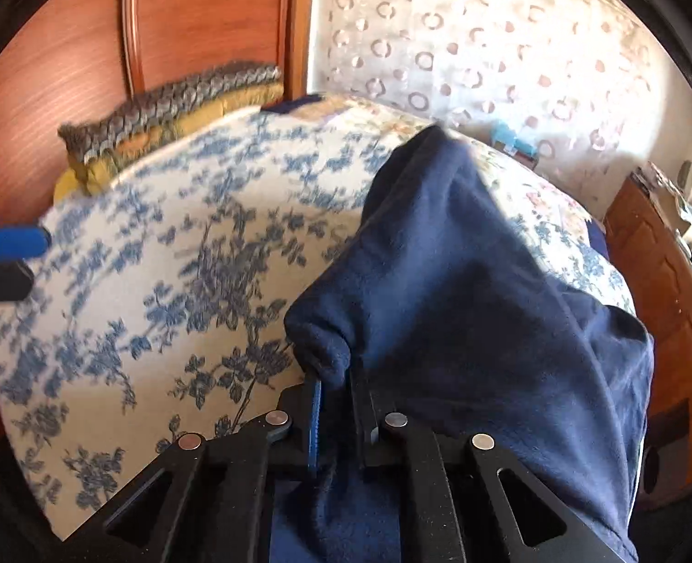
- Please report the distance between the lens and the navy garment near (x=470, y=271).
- ~136 mm
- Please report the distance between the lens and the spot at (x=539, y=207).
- ~829 mm
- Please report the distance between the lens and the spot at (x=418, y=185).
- ~128 mm
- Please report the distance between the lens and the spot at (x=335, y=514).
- ~86 mm
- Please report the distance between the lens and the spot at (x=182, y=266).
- ~172 mm
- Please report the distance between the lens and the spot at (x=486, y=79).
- ~1282 mm
